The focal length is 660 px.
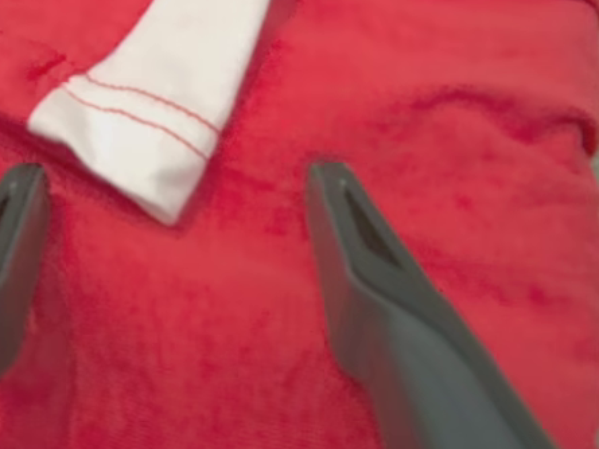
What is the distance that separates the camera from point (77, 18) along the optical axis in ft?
0.402

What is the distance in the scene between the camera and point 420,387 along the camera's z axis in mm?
78

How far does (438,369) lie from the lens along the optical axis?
0.079 m

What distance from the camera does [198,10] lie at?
119mm

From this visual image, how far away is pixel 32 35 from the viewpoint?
0.389 feet

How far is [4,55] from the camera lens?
11.4cm

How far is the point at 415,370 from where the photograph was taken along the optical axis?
0.079 m

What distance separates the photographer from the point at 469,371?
0.260 feet
